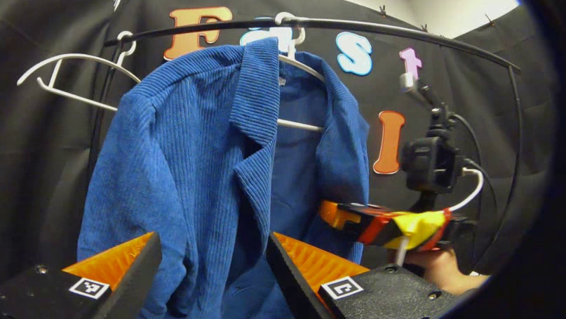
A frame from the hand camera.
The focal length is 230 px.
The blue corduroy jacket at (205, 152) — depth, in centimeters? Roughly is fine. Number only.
20

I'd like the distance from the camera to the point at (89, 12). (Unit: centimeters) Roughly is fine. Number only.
42

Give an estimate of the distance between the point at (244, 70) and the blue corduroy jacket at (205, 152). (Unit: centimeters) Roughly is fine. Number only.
10

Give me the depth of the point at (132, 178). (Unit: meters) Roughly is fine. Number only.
0.14

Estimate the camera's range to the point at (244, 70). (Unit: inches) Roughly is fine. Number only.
8

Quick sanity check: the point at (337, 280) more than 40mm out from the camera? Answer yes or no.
Yes

